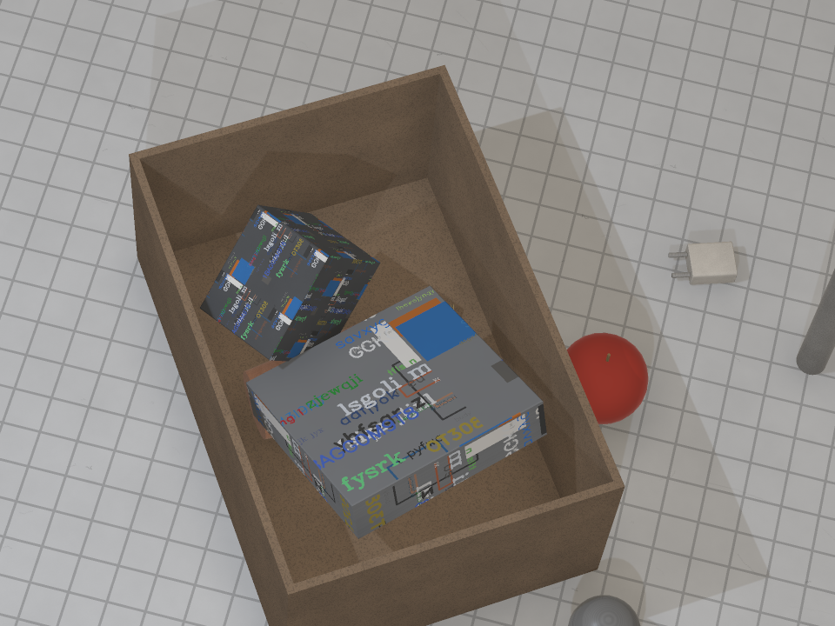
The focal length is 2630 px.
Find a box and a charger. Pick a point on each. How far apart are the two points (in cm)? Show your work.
Box: pixel (396, 410), depth ≈ 195.8 cm
Charger: pixel (708, 263), depth ≈ 218.3 cm
Gap across the image ≈ 28.2 cm
Depth gap = 218.3 - 195.8 = 22.5 cm
Straight-line distance = sqrt(gap across the image^2 + depth gap^2) = sqrt(28.2^2 + 22.5^2) = 36.1 cm
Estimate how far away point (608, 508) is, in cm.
195.3
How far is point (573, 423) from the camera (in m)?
1.988
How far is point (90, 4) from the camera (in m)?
2.282
